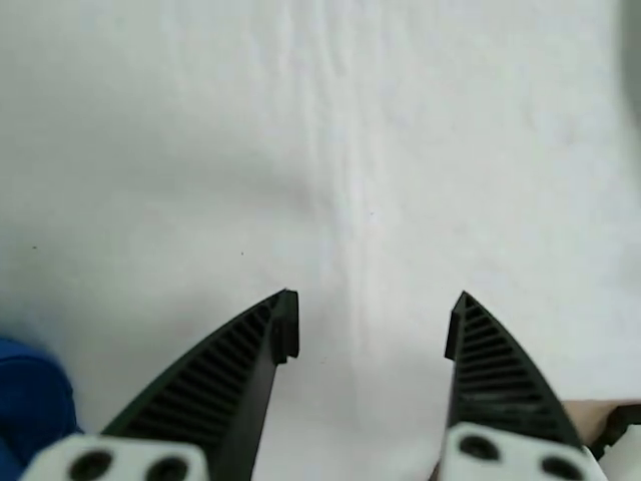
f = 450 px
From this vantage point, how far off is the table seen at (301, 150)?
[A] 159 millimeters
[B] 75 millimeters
A
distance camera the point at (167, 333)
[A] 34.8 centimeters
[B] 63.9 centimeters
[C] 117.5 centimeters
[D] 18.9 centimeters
D
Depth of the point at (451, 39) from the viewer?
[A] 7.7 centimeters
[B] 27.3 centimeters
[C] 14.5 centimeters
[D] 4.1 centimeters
C
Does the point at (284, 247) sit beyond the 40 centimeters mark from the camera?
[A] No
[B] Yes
A
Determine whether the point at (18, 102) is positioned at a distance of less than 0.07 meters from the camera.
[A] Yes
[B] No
B
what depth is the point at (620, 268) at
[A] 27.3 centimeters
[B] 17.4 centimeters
B
